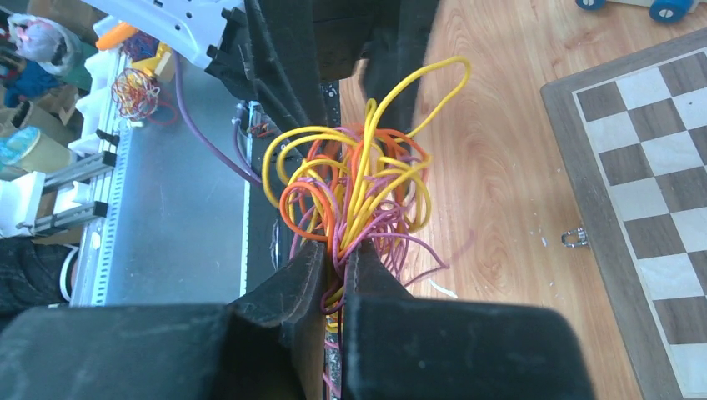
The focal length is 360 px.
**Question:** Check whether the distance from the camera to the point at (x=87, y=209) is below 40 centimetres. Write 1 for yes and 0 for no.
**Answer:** 0

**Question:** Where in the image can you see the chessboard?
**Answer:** (x=651, y=184)

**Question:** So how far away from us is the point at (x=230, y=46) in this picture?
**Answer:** Around 40.4 centimetres

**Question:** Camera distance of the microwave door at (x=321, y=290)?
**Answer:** No microwave door visible

